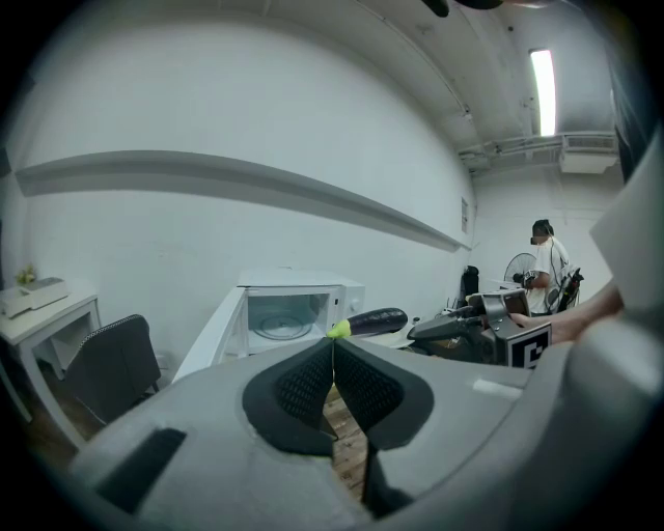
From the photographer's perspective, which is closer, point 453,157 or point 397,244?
point 397,244

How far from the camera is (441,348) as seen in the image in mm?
195

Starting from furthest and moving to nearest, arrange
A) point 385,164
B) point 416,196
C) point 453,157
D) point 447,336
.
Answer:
point 453,157 → point 416,196 → point 385,164 → point 447,336

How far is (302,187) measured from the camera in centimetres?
87.4

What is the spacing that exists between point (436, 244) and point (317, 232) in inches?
64.94

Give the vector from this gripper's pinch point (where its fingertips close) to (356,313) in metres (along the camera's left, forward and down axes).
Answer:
(-0.082, 0.489, 0.144)

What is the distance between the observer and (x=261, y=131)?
0.586 m

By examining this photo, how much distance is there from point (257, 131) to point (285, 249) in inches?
25.35

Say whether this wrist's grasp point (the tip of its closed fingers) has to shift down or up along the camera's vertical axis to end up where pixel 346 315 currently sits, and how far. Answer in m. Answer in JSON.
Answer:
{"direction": "down", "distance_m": 0.144}

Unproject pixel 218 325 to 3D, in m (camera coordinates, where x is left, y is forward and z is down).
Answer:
(0.181, 0.205, 0.096)

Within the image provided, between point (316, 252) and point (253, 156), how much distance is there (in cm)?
63.8

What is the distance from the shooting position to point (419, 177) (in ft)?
4.209

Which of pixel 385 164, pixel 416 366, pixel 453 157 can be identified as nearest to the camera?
pixel 416 366

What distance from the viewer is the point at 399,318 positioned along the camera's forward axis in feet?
0.877

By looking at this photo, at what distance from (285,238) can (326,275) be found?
339 mm

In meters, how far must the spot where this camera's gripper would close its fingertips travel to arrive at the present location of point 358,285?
0.485

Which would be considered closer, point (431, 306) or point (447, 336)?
point (447, 336)

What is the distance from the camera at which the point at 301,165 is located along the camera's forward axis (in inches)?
28.08

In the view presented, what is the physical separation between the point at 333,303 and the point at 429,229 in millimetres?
1538

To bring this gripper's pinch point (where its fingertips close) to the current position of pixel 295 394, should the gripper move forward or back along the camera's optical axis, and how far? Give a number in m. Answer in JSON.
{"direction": "back", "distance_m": 0.045}

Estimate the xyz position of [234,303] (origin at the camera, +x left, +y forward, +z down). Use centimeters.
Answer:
(21.0, 29.7, 8.4)

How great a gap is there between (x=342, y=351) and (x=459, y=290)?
3.342m

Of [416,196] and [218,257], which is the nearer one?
[218,257]

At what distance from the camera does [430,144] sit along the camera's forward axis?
1.403 m

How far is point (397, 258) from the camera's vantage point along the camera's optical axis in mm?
1408

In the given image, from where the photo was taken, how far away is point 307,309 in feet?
2.444

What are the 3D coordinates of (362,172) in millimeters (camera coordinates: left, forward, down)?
(-187, 918, -592)
